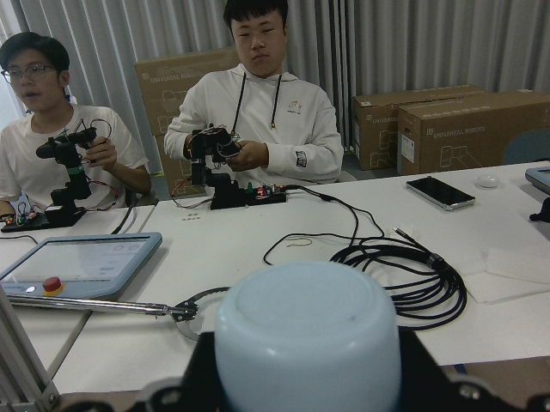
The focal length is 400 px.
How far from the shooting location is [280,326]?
0.11 m

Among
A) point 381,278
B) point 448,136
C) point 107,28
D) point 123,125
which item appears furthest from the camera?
point 107,28

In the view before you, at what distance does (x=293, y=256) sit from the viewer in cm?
79.9

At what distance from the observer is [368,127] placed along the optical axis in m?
2.87

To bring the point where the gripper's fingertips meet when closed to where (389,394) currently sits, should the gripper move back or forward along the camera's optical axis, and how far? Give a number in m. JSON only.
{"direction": "back", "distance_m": 0.044}

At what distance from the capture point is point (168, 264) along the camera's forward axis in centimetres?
82.0

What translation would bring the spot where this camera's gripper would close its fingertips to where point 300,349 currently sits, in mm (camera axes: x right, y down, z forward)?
(-6, -21, -57)

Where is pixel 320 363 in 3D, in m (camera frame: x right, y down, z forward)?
(0.011, 0.040, 0.102)

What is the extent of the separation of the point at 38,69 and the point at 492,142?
2443 millimetres

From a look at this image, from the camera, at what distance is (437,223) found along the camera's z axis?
84.5cm

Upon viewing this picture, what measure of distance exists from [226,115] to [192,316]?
855 millimetres

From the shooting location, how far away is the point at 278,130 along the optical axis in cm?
133.5

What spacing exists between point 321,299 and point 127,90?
10.884ft

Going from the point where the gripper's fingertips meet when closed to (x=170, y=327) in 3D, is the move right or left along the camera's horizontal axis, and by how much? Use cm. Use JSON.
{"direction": "left", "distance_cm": 18.5}

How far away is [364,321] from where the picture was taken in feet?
0.37

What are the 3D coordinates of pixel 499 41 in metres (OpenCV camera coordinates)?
(1.698, -1.255, 3.030)

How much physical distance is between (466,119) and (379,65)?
951 mm

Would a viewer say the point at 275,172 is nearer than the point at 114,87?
Yes

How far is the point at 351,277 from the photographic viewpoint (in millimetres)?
133

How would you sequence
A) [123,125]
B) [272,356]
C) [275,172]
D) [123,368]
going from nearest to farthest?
[272,356], [123,368], [275,172], [123,125]

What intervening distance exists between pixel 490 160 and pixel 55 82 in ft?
7.98

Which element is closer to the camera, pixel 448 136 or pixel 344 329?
pixel 344 329

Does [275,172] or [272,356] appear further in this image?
[275,172]

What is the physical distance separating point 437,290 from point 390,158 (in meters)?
2.42

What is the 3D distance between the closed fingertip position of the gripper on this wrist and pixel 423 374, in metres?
0.05

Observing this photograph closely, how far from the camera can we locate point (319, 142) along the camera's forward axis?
1.38 m

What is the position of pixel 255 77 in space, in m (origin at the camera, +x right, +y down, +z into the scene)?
(-0.072, -0.437, 1.359)
